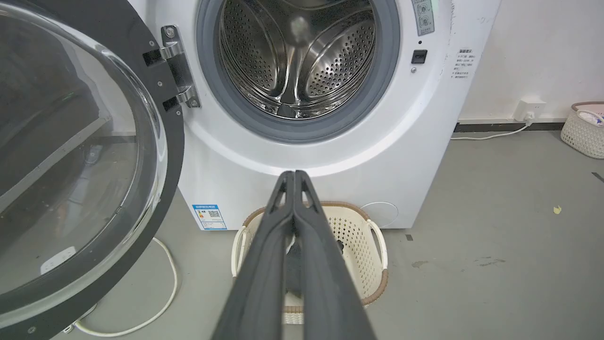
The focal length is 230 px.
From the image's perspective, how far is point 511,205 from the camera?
71.4 cm

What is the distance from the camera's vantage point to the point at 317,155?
509 mm

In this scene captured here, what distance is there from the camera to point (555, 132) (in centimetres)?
99.7

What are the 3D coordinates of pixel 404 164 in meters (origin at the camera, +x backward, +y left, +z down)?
(-0.496, -0.226, -0.002)

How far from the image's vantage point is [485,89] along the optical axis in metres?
0.92

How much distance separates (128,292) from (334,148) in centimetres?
63.2

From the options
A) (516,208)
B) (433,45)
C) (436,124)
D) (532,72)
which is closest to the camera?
(433,45)

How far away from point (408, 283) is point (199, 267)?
541 mm

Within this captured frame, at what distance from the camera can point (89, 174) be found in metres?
0.31

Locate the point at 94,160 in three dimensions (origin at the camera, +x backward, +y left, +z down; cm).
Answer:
(-31.0, 28.5, -0.7)

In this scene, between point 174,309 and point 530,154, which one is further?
point 530,154

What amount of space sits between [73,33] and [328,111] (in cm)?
39.7

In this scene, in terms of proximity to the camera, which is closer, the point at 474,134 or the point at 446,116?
the point at 446,116

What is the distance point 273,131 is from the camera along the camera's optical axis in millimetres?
484

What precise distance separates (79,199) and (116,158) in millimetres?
71

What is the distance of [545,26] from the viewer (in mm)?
764

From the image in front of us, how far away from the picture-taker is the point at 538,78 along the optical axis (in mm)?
879

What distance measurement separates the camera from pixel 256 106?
48.9cm

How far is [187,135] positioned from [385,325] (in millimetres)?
583

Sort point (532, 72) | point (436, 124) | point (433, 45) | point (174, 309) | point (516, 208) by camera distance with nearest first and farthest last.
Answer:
point (433, 45) → point (436, 124) → point (174, 309) → point (516, 208) → point (532, 72)

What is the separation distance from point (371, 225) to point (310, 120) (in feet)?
0.87

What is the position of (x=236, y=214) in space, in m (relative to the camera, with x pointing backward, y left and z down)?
(-0.615, 0.169, 0.130)
